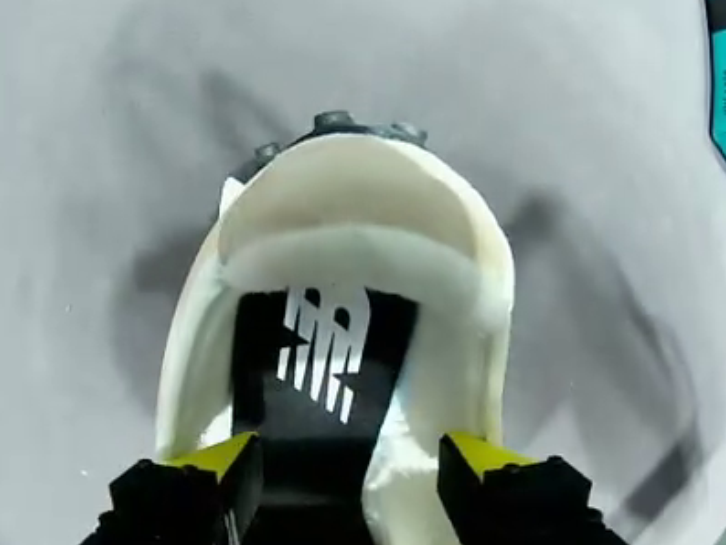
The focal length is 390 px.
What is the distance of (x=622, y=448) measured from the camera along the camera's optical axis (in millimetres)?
215

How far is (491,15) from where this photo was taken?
165 mm

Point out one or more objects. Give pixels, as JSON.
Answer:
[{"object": "black insole", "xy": [317, 425]}]

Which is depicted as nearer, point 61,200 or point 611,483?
point 61,200

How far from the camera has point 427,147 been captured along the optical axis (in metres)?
0.168

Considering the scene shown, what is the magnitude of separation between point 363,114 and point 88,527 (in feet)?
0.946

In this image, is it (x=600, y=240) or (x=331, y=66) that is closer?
(x=331, y=66)

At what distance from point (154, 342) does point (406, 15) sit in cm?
19.6

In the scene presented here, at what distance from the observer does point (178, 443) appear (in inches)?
3.53

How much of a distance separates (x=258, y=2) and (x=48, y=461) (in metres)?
0.275

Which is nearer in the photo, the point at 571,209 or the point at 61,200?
the point at 61,200

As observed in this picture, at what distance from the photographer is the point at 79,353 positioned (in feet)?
0.497

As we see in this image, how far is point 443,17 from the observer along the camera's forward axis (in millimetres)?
162

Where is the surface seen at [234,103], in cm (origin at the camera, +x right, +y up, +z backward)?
(-5.5, 7.5, -15.2)

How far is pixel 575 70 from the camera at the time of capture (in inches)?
6.93

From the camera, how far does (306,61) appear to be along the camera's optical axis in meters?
0.155

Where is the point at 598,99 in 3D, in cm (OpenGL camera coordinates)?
(13.8, 10.3, -18.0)

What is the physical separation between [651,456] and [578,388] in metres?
0.137
